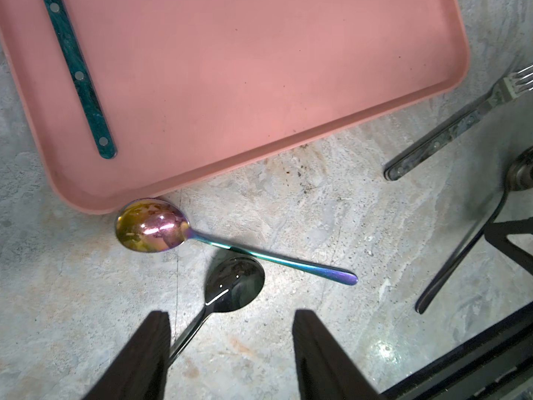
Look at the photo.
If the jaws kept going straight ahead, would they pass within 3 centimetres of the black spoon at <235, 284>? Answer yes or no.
No
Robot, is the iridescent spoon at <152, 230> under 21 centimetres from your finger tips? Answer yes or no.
Yes
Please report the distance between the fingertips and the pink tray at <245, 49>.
19.3 centimetres
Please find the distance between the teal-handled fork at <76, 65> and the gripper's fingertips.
19.3 centimetres
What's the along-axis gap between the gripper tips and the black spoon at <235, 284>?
7.3 centimetres
